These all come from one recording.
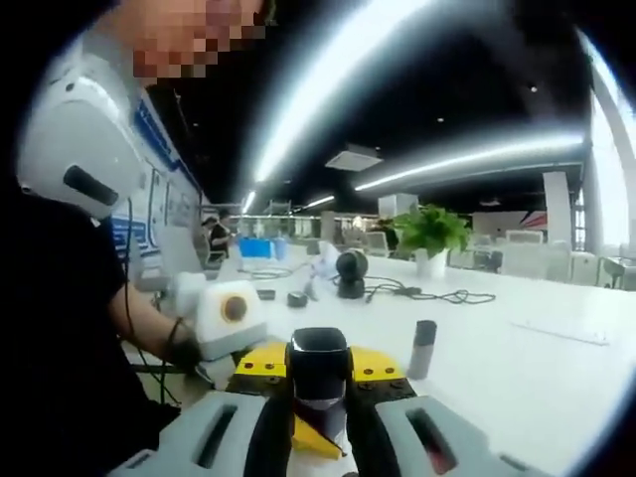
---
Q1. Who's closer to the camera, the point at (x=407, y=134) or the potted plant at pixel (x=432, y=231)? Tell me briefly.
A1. The potted plant at pixel (x=432, y=231), by the look of it.

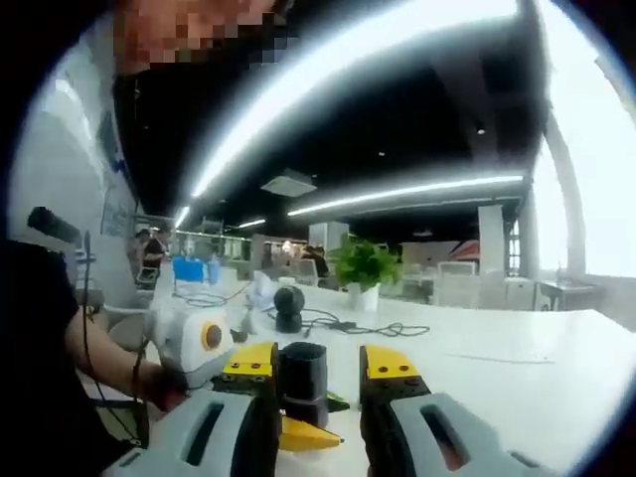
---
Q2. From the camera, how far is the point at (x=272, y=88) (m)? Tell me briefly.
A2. It's about 1.62 meters away.

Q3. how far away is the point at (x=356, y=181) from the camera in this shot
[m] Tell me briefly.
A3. Close to 3.82 meters.

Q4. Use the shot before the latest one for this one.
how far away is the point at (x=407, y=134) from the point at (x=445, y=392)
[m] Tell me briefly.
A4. They're about 3.50 meters apart.

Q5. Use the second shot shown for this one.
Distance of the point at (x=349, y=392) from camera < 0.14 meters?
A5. Nope.

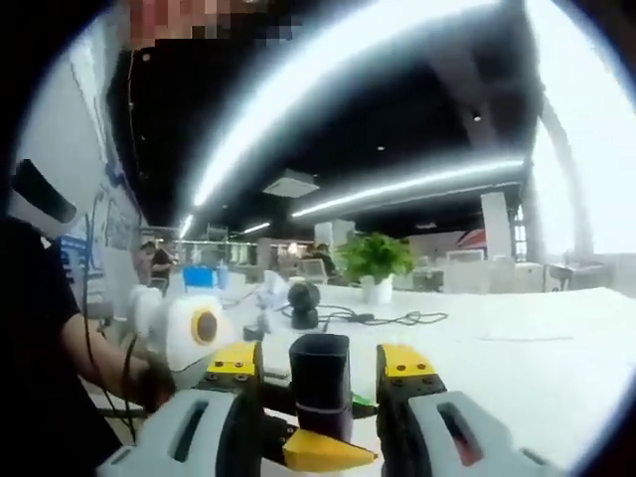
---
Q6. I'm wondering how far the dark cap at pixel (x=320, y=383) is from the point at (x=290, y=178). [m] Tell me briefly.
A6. 3.79 meters or so.

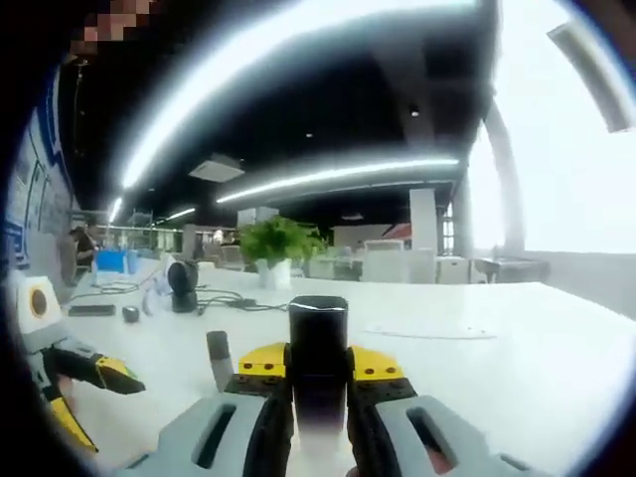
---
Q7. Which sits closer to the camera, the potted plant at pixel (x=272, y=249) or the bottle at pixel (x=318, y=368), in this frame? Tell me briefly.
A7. The bottle sits closer.

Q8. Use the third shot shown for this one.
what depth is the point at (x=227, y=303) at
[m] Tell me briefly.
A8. I'd estimate 0.84 meters.

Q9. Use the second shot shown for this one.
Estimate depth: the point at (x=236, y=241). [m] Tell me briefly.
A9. About 5.00 meters.

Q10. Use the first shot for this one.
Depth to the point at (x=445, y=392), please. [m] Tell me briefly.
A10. That's 0.18 meters.

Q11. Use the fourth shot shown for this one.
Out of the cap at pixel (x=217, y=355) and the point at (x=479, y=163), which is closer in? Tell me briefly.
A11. The cap at pixel (x=217, y=355) is closest.

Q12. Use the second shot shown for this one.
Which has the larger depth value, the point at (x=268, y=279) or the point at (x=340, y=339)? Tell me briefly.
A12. The point at (x=268, y=279) is the more distant one.

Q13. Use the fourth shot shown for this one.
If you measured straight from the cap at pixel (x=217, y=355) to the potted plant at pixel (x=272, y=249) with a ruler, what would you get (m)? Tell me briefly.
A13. 0.63 meters or so.

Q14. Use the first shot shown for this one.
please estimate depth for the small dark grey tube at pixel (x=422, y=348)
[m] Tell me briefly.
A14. Its depth is about 0.21 meters.

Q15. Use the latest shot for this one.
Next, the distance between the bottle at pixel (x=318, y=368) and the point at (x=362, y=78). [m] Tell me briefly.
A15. Approximately 2.40 meters.

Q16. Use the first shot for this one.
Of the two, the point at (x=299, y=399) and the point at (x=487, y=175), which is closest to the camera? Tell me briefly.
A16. I'd say the point at (x=299, y=399).

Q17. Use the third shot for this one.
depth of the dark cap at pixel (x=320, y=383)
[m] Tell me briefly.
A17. That's 0.08 meters.

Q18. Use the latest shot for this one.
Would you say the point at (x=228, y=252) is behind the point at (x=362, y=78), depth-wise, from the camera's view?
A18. Yep.

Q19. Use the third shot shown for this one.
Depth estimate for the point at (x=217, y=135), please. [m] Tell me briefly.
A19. 2.26 meters from the camera.

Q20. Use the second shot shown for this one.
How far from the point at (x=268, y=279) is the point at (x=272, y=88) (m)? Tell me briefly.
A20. 1.90 meters

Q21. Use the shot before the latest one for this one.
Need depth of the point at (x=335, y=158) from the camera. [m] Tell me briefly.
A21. 3.16 meters or so.

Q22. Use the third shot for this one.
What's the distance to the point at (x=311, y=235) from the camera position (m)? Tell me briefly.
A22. I'd estimate 5.27 meters.

